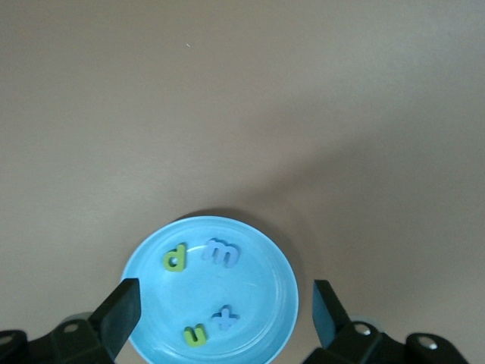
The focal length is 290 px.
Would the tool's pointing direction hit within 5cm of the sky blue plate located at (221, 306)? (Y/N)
N
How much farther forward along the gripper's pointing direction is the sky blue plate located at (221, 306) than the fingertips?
The sky blue plate located at (221, 306): 17.7cm.
